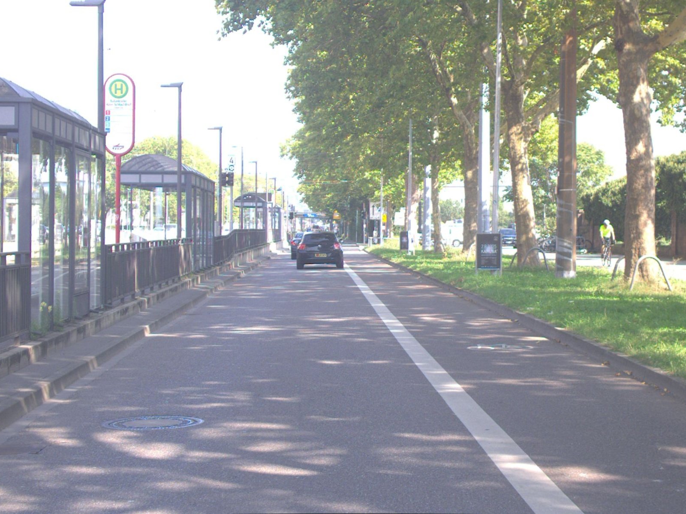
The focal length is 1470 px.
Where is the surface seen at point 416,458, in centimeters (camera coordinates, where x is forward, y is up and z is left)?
(970, -132, -48)

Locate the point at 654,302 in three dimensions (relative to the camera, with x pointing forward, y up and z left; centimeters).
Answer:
(2442, -76, -518)

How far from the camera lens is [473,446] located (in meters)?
10.1

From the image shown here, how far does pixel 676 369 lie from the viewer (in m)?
13.8

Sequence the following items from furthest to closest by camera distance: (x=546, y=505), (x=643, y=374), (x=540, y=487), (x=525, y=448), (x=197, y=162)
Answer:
(x=197, y=162) > (x=643, y=374) > (x=525, y=448) > (x=540, y=487) > (x=546, y=505)

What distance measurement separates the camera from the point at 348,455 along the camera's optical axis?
9857 millimetres

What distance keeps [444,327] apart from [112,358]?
634cm

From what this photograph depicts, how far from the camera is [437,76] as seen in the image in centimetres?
5895

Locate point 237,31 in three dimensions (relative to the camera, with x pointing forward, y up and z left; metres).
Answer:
(28.10, 4.29, 2.02)

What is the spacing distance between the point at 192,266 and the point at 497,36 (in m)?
12.3

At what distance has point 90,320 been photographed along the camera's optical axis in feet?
61.7

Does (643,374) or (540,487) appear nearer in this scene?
(540,487)

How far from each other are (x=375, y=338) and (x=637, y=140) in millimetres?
11700

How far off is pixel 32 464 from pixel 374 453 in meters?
2.27

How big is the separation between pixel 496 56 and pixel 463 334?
82.6ft

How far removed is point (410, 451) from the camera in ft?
32.5

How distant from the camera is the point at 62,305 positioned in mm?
16933

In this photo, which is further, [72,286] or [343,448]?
[72,286]

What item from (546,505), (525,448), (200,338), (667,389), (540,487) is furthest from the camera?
(200,338)

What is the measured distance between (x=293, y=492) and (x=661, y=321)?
40.0 feet

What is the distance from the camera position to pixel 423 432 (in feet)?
35.5

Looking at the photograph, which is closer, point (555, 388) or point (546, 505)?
point (546, 505)

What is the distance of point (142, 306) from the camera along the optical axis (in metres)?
22.8
